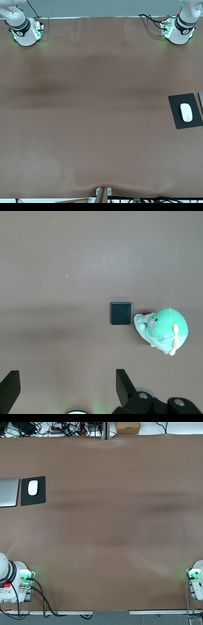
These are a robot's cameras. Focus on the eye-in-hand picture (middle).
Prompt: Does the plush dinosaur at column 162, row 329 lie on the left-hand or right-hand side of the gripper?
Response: Horizontally, the plush dinosaur at column 162, row 329 is offset from the gripper to the right.

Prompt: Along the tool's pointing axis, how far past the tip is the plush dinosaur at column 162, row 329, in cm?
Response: The axial distance from the jaws to the plush dinosaur at column 162, row 329 is 26.9 cm.

